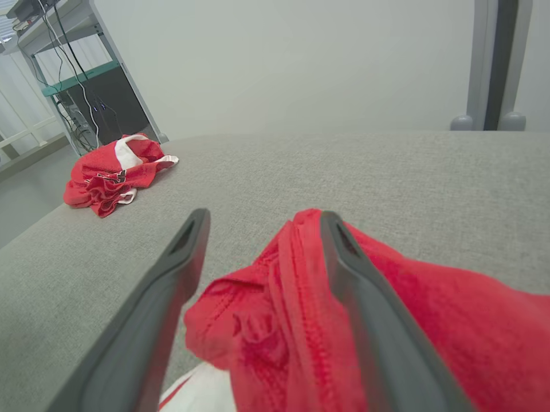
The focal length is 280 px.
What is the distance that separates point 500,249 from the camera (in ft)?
0.532

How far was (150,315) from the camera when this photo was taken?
2.52 inches

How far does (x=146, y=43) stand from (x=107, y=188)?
0.767 m

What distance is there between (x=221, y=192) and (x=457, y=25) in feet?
1.712

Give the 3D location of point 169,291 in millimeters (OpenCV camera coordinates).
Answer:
(-28, 22, 71)

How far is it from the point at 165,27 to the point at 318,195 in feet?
2.804

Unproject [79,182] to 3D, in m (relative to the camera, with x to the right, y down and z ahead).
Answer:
(-0.277, -0.034, 0.392)

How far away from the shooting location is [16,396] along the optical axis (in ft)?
0.565

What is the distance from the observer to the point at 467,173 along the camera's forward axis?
0.760ft

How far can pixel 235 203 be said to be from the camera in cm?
28.5

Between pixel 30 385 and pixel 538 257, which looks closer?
pixel 538 257

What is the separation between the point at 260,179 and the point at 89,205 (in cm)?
25.0

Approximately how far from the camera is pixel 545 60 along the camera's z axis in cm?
47.1

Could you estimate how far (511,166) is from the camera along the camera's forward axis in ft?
0.743

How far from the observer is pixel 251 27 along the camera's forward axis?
707mm

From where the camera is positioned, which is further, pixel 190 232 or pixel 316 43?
pixel 316 43

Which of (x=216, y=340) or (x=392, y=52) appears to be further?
(x=392, y=52)
